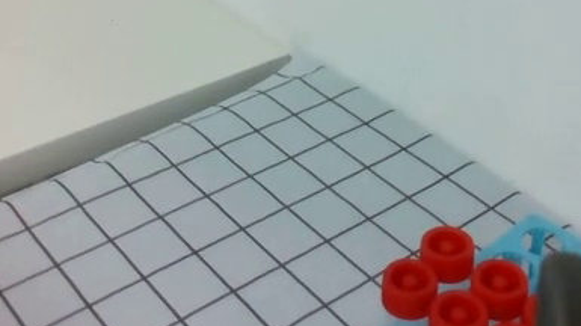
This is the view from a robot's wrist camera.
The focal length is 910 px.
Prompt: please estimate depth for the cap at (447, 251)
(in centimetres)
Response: 49.5

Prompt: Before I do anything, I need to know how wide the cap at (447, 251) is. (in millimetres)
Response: 27

